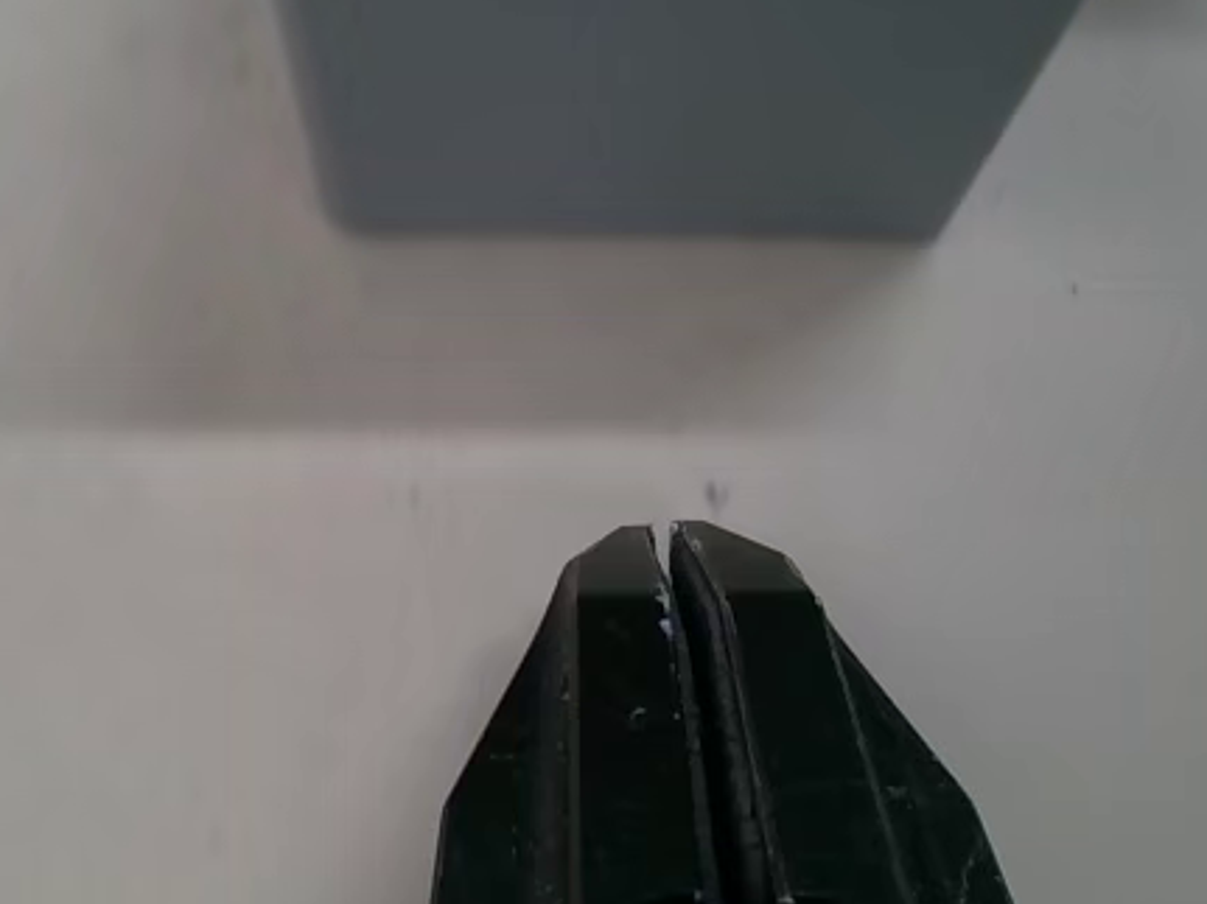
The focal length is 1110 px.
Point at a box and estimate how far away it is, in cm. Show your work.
Location: (701, 26)
Endpoints: (284, 22), (1068, 22)
Apparent size = 1068 − 284 = 784 px
Actual size ≈ 6.8 cm
Distance from the camera = focal length × actual size ÷ apparent size = 1110 × 6.8 ÷ 784 = 9.6 cm
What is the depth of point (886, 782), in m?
0.07
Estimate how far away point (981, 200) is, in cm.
12.5
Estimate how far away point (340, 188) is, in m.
0.11
